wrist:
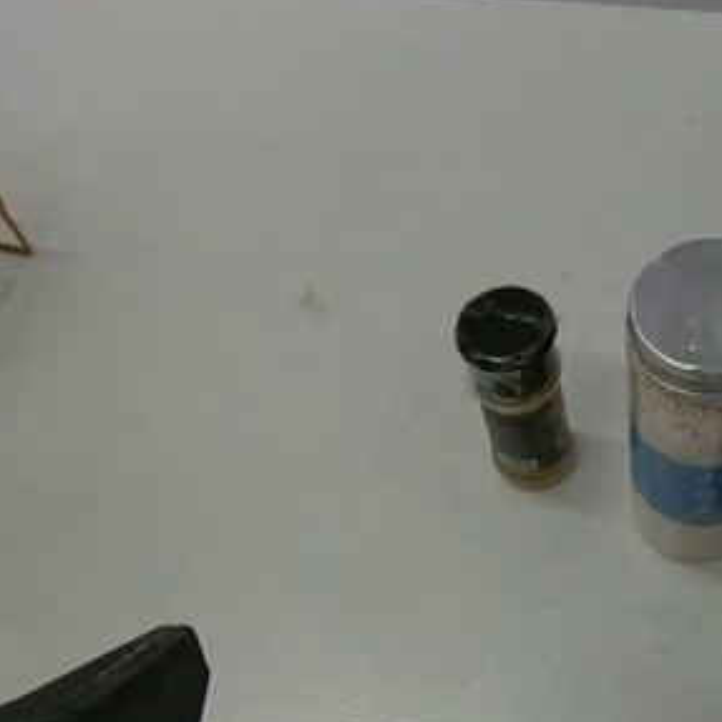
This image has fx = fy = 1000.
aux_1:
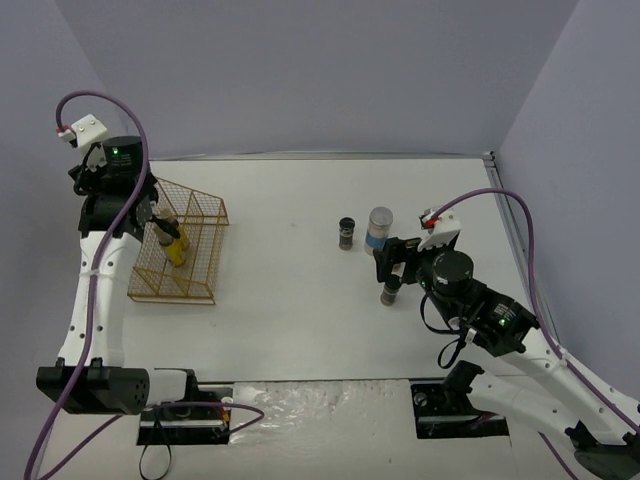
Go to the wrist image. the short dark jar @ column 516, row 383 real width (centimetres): 3.7
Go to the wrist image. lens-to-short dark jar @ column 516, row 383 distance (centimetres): 39.3
